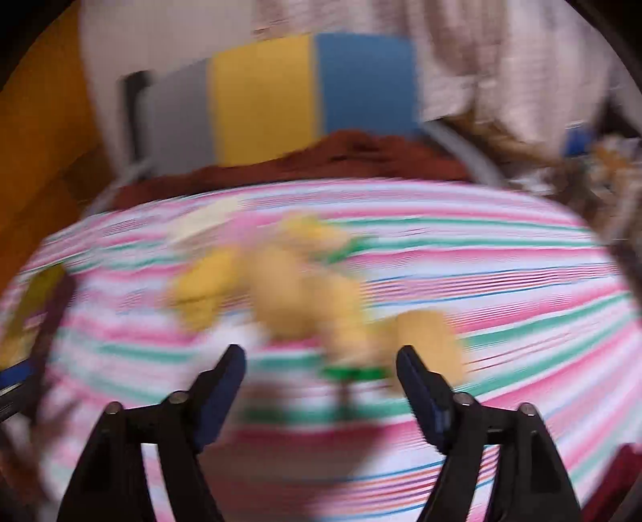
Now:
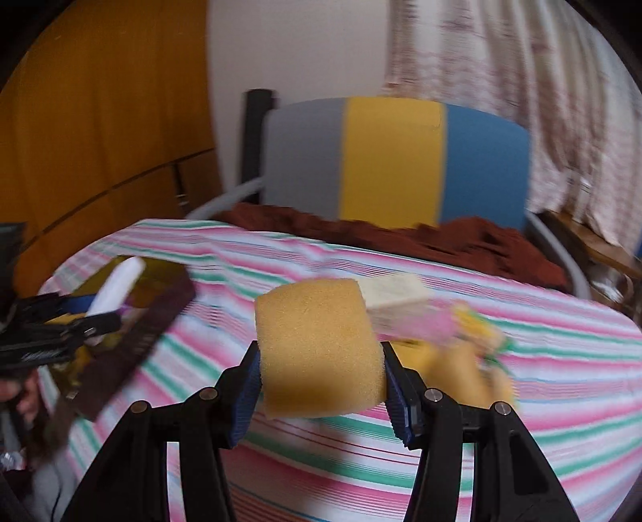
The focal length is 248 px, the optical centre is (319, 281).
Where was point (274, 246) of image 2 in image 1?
[140, 217]
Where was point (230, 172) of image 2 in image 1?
[121, 160]
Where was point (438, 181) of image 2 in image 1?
[313, 109]
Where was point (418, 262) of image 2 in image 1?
[268, 187]
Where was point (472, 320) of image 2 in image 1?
[310, 226]
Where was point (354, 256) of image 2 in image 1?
[203, 200]
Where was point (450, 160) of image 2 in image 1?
[323, 86]
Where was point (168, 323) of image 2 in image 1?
[60, 318]
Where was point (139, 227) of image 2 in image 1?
[47, 245]
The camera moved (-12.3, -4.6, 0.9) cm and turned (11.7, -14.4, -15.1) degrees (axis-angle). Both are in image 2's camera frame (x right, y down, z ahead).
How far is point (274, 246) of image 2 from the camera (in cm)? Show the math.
In image 1: (140, 217)
Lens distortion: too large to triangulate
Depth by eye: about 45.5 cm
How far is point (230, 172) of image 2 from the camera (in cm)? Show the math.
In image 1: (121, 160)
Lens distortion: too large to triangulate
Depth by eye: about 136.3 cm
